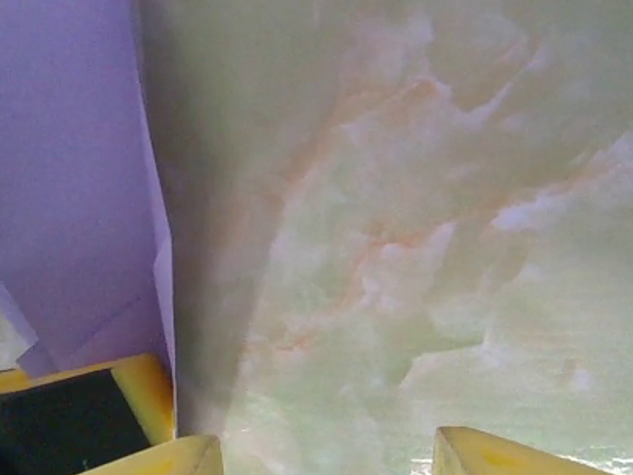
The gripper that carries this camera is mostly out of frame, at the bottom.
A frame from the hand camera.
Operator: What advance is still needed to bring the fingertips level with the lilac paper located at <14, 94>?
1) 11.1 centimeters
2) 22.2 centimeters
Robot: 1)
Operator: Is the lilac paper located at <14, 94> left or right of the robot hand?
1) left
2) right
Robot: 1)
